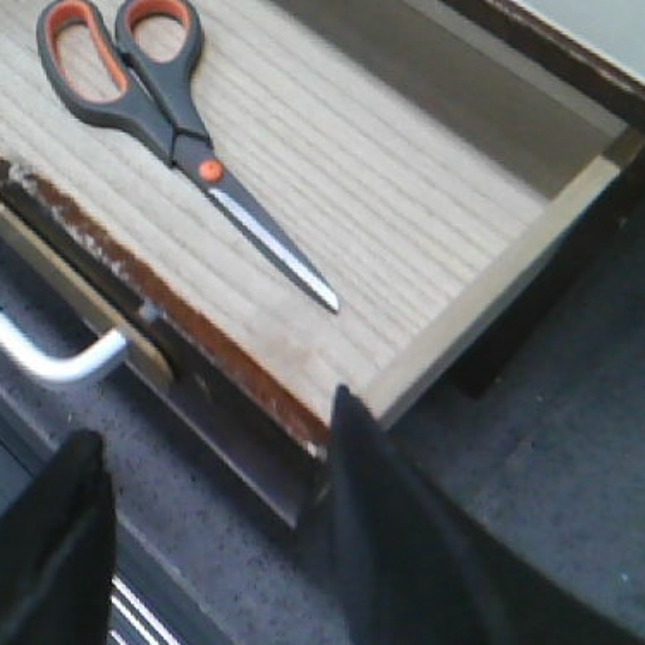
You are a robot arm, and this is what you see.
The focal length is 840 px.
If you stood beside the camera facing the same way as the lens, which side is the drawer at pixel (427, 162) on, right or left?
right
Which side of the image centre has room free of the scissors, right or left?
right
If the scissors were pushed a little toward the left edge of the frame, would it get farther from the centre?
yes
